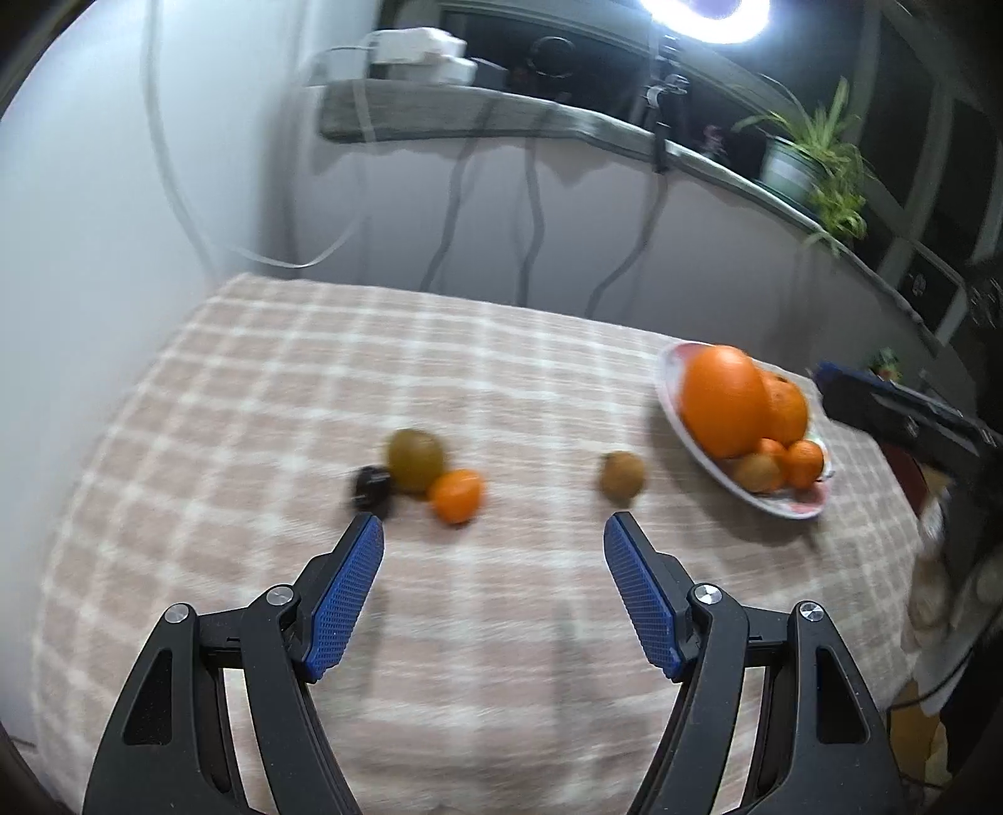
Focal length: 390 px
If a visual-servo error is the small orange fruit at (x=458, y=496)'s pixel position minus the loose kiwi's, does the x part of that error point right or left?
left

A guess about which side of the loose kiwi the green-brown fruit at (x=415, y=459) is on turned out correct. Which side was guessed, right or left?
left

